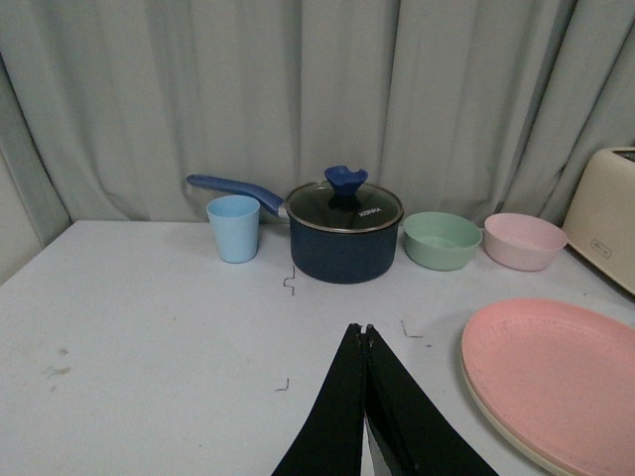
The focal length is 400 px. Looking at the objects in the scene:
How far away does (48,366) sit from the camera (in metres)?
0.43

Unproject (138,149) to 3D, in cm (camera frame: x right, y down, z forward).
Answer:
(-27.4, -14.5, 60.4)

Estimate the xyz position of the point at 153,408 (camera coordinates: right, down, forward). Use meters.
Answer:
(-0.160, 0.160, 0.383)

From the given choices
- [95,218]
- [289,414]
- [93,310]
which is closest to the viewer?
[289,414]

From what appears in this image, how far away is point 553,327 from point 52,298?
25.32 inches

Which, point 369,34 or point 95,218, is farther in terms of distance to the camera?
point 95,218

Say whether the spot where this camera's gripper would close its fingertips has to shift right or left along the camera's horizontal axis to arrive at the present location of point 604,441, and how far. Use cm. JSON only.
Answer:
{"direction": "right", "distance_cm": 24.3}

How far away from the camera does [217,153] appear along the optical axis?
2.003 ft

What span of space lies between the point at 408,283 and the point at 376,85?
28.2cm

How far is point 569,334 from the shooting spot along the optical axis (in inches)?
18.21

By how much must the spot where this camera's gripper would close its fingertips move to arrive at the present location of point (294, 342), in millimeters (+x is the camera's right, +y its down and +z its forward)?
(-36, 94, 361)

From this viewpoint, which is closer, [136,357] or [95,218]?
[136,357]

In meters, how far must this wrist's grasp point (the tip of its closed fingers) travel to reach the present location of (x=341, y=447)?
0.04

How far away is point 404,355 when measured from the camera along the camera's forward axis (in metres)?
0.45

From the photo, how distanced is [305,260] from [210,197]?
218 millimetres

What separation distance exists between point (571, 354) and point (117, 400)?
1.598 feet

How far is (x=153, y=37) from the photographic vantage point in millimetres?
517

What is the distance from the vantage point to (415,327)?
1.598 ft

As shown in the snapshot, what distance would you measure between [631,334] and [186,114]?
25.09 inches

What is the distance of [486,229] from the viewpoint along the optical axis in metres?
0.63

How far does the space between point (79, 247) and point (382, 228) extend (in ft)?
1.61

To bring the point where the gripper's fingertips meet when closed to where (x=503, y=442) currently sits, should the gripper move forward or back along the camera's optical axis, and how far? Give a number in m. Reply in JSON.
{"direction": "forward", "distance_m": 0.248}

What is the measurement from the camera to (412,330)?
1.586ft

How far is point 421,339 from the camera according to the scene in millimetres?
469

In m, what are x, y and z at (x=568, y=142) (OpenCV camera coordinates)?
(0.390, -0.158, 0.610)

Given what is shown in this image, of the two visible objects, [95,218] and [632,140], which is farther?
[95,218]

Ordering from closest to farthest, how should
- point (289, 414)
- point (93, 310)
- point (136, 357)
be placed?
point (289, 414) → point (136, 357) → point (93, 310)
